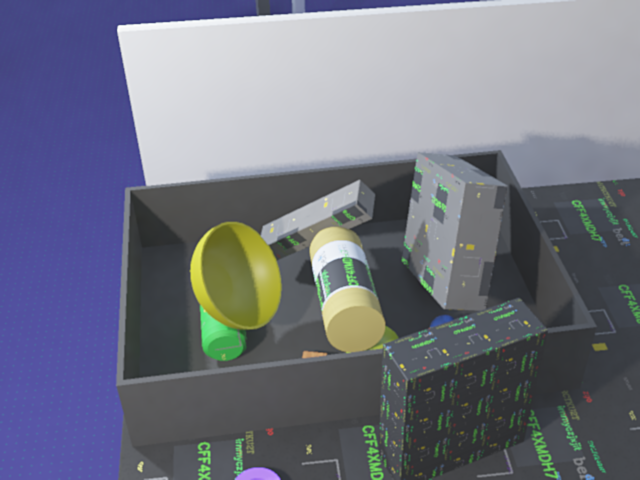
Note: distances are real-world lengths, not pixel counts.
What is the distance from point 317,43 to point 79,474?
4.077 feet

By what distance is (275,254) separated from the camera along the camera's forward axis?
1.307m

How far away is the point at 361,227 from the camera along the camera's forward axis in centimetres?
143.0

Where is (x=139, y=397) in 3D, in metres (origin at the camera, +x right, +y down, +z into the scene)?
(-0.220, 0.192, 1.048)

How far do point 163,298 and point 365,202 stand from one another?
34.8 centimetres

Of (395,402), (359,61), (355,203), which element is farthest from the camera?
(359,61)

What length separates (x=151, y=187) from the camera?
1331mm

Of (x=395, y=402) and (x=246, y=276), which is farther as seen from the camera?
(x=246, y=276)

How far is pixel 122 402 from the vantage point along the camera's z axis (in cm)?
104.9

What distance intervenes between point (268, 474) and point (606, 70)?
3.438 feet

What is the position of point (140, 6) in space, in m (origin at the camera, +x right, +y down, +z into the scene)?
(-0.862, -1.121, 4.129)

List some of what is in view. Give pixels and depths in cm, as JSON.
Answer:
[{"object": "box", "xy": [459, 390], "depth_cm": 96.7}, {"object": "bowl", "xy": [236, 276], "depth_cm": 123.0}]

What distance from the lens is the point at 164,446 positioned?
1106mm

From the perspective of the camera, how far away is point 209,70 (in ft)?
5.086

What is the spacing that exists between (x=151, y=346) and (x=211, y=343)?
0.361 feet

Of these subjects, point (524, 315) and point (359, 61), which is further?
point (359, 61)

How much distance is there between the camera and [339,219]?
1.225 meters

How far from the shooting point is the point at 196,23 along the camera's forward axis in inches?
59.07
